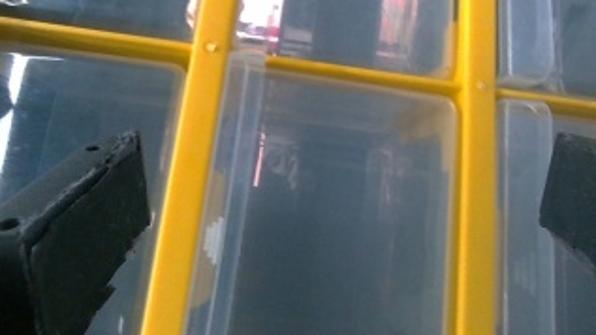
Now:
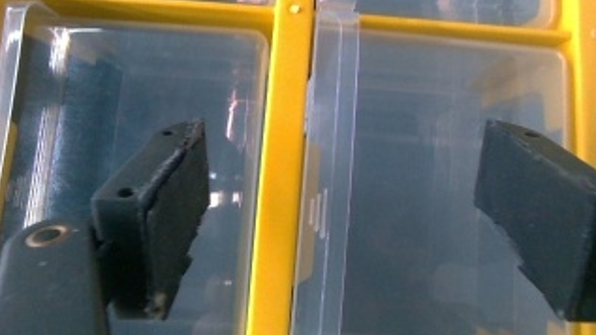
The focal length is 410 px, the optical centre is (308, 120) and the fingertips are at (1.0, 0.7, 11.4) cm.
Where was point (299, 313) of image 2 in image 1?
out of view
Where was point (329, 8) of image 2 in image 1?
[241, 49]
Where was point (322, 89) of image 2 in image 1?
[226, 125]
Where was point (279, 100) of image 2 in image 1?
[188, 132]
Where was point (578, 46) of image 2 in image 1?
[467, 96]
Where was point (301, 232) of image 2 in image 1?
[197, 258]
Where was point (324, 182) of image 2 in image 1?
[221, 211]
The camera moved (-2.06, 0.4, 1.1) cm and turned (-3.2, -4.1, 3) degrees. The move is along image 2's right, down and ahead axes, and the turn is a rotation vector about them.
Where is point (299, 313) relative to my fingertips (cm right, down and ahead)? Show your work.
Same point in image 1: out of view, so can't triangulate
Estimated depth ≈ 11.9 cm
Right of the camera = (x - centre x) * depth / focal length = (299 - 308) * 11.9 / 410 = -0.3 cm
Down from the camera = (y - centre y) * depth / focal length = (313 - 120) * 11.9 / 410 = 5.6 cm
From the fingertips = (right, down, depth) - fingertips = (-0.3, 5.6, 11.9) - (1.0, 0.7, 11.4) = (-1.3, 4.9, 0.5) cm
Between the fingers? no
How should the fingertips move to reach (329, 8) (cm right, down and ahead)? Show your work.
Same point in image 1: (241, 49)
Lens distortion: small
Without the rotation = (241, 49) rotated by (3.2, 4.1, -3) degrees = (266, 29)
Parallax in x = 266 - 329 = -63 px
Pixels from centre = 266 - 308 = -42 px
Depth = (focal length * move right - pixels from centre * move ahead) / parallax = (410 * (-2.06) - (-42) * 1.1) / (-63) = (-844.6 - (-46.2)) / (-63) = -798.4 / (-63) = 12.7 cm
Right of the camera = (x - centre x) * depth / focal length = (329 - 308) * 12.7 / 410 = 0.7 cm
Down from the camera = (y - centre y) * depth / focal length = (8 - 120) * 12.7 / 410 = -3.5 cm
From the fingertips = (right, down, depth) - fingertips = (0.7, -3.5, 12.7) - (1.0, 0.7, 11.4) = (-0.3, -4.2, 1.3) cm
Between the fingers? no
